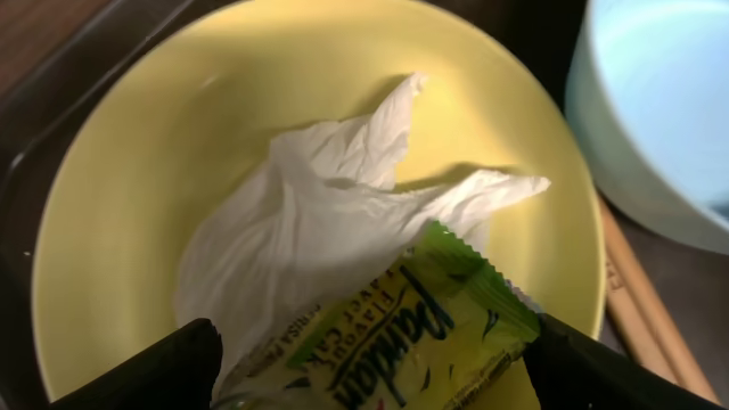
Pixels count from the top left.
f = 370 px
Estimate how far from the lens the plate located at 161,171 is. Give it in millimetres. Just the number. 152
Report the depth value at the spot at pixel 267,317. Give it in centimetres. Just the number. 12.2
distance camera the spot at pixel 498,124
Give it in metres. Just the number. 0.129
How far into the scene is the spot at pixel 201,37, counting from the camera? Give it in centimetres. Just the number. 14.2
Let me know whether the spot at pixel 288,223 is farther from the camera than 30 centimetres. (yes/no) No.
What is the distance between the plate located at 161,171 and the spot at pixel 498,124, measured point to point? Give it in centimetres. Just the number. 13.4
